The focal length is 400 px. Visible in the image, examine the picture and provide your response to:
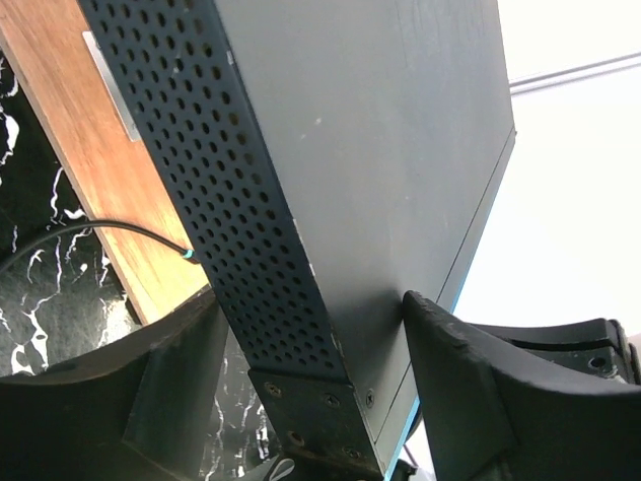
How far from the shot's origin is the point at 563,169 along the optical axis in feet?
2.708

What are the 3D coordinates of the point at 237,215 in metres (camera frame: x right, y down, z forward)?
(-0.022, -0.006, 0.103)

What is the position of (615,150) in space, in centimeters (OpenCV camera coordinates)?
(58.9, -18.0, 78.2)

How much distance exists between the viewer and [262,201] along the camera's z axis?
0.097 meters

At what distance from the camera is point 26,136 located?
321 millimetres

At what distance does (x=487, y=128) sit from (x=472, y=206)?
98 millimetres

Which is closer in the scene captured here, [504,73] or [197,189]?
[197,189]

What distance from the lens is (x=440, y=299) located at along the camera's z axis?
7.53 inches

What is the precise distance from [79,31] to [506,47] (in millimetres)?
758

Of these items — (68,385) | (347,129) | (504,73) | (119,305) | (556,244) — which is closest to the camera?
(68,385)

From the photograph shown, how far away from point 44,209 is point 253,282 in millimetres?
304

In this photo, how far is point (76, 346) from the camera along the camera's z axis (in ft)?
1.123

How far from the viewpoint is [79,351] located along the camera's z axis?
34.4 cm

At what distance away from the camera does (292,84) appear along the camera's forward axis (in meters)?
0.100

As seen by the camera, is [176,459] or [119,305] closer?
[176,459]

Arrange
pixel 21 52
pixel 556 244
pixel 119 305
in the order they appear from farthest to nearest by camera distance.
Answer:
pixel 556 244, pixel 119 305, pixel 21 52

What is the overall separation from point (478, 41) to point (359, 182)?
0.837 feet

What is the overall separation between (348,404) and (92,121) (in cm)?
35.4

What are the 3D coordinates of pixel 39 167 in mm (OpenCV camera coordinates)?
(-234, -60, 327)

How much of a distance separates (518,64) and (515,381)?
94.4 cm

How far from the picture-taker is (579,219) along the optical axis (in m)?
0.802

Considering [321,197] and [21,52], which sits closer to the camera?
[321,197]

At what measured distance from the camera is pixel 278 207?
0.096 meters
